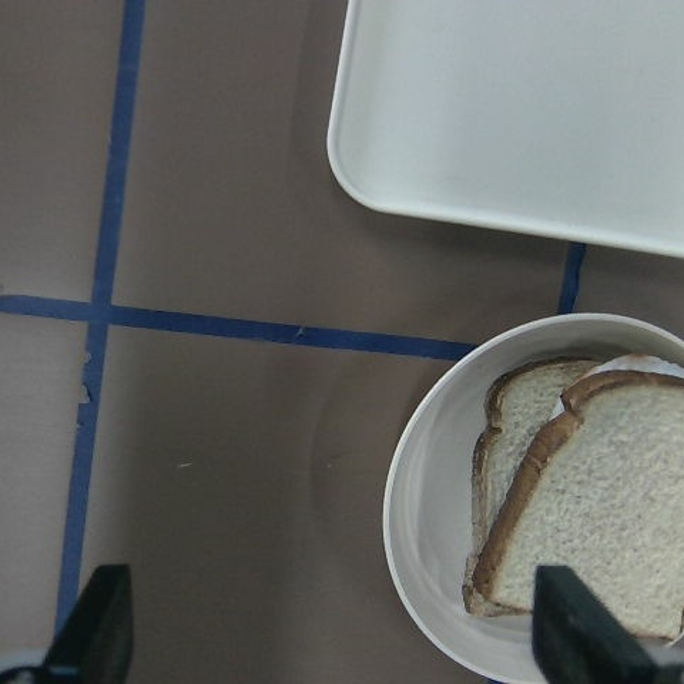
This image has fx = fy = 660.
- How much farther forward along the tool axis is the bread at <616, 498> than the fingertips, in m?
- 0.162 m
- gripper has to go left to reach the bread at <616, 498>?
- No
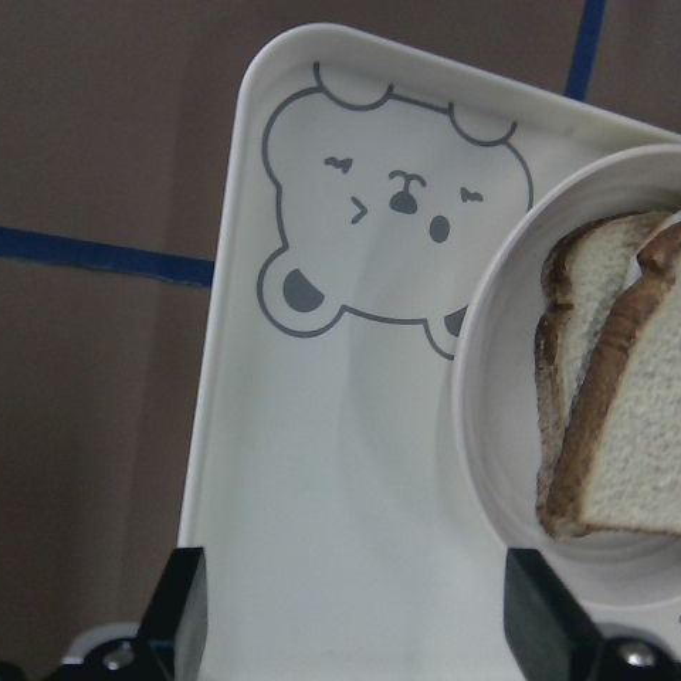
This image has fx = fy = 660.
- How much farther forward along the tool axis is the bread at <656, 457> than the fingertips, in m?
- 0.115 m
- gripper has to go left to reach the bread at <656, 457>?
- No
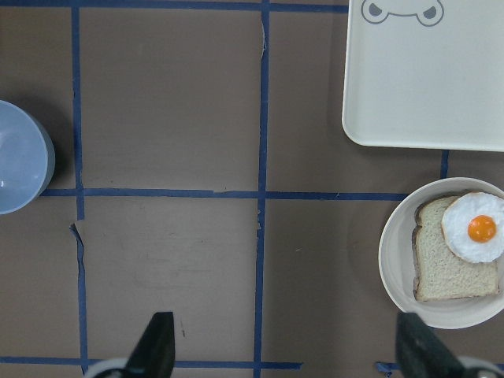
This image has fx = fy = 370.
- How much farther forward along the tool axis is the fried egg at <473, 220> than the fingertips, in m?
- 0.302 m
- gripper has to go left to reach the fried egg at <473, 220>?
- No
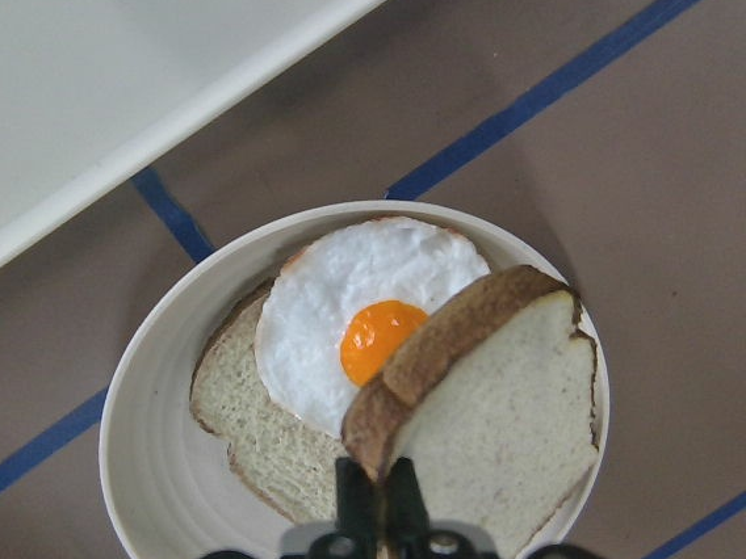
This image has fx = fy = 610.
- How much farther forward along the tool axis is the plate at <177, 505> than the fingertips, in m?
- 0.082 m
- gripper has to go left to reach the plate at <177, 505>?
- Yes
